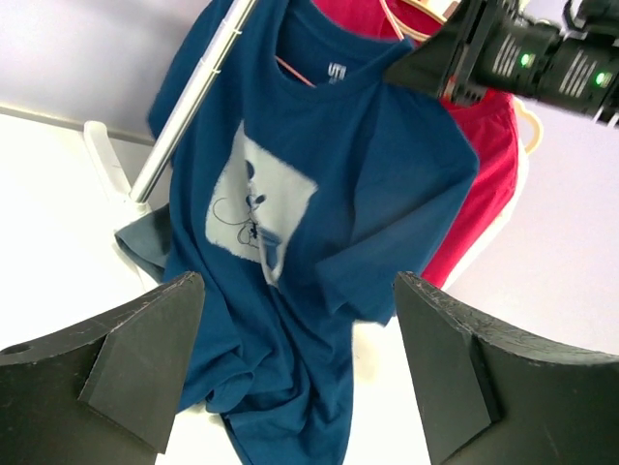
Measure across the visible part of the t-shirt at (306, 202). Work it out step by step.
True span ≈ 43.4 cm
Opposite edges: (209, 410), (382, 41)
Span in the image = √((382 − 209)² + (410 − 41)²) = 408 px
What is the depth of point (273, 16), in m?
0.423
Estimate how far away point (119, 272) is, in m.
0.461
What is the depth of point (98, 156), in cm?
55.3
